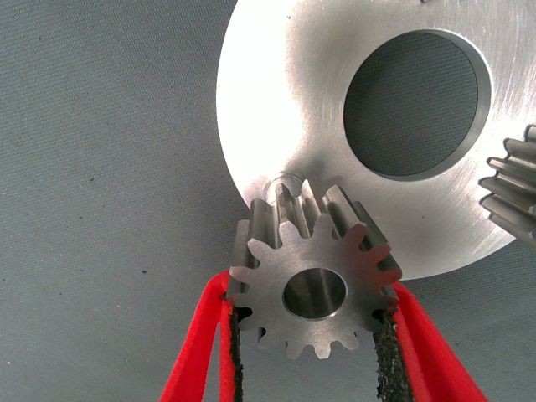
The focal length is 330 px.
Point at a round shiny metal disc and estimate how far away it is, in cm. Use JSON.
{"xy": [293, 54], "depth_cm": 10.6}
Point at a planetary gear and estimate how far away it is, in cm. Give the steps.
Position in the image: (315, 289)
Opposite edges: (301, 351), (330, 189)
Apparent size = sqrt((330 - 301)**2 + (351 - 189)**2) = 165 px
Actual size ~ 4.4 cm
Depth = focal length * actual size / apparent size = 330 * 4.4 / 165 = 8.8 cm
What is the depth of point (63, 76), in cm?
11.2
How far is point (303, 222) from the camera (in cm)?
7.8
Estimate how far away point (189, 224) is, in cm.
13.3
